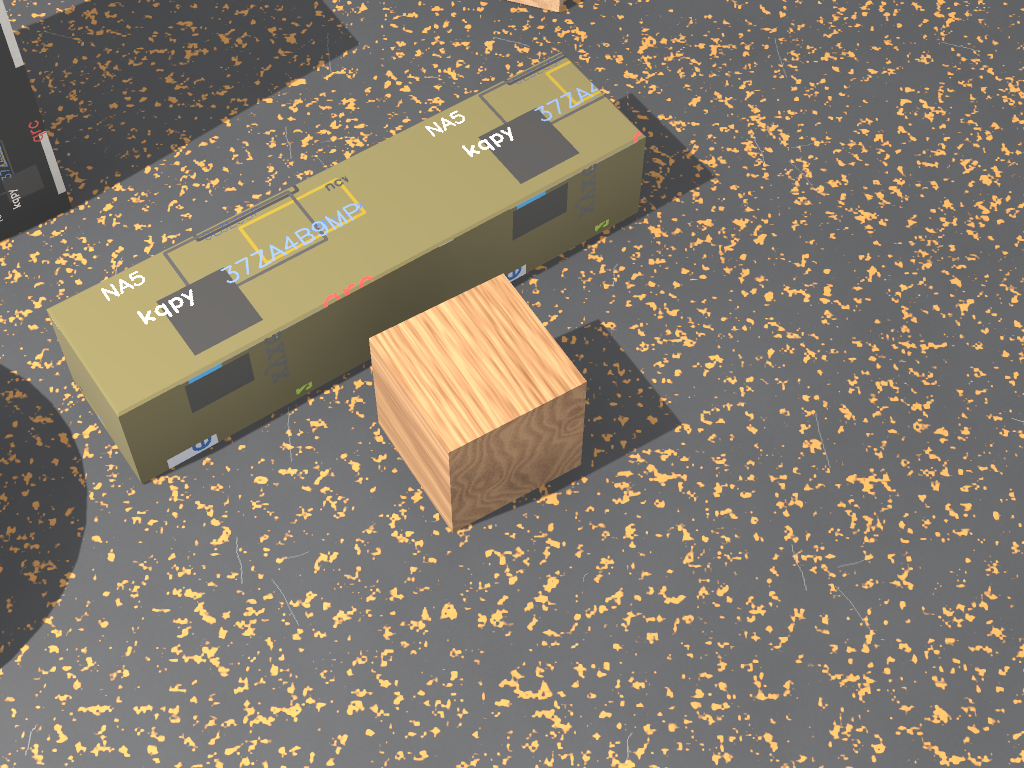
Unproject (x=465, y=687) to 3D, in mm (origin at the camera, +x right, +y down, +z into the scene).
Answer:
(-13, 85, 464)

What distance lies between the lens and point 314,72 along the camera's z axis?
0.597 metres

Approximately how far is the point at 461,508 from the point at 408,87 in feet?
0.597

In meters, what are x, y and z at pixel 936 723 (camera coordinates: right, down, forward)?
(0.118, 0.094, 0.459)

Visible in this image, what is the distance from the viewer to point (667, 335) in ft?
1.747

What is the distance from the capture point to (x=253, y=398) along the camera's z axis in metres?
0.503

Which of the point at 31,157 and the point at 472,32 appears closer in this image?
the point at 31,157

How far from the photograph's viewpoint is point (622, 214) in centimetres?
55.5

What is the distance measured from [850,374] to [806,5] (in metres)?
0.167

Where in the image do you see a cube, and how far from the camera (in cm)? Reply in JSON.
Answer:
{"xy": [478, 401], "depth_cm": 46.4}

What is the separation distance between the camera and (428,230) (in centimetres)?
50.6

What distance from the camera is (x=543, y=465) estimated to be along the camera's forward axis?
0.491 metres

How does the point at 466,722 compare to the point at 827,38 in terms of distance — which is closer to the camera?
the point at 466,722

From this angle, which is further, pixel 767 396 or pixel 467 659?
pixel 767 396

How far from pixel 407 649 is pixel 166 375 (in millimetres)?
105

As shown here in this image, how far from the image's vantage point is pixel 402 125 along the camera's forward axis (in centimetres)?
58.3

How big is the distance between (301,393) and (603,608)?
0.386 feet

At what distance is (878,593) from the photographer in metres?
0.481
